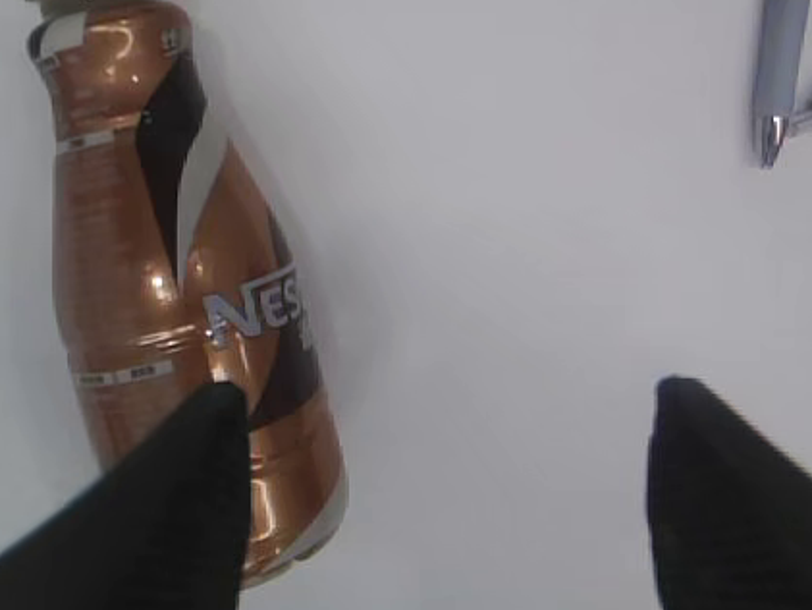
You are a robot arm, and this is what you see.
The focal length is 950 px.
1. Measured only along the gripper's pointing direction, how far away from the fingertips is the bottle at pixel (x=174, y=277)? Round it.
9 centimeters.
2. In which lateral direction, left or right, does the bottle at pixel (x=174, y=277) sit relative to the gripper?
Left.
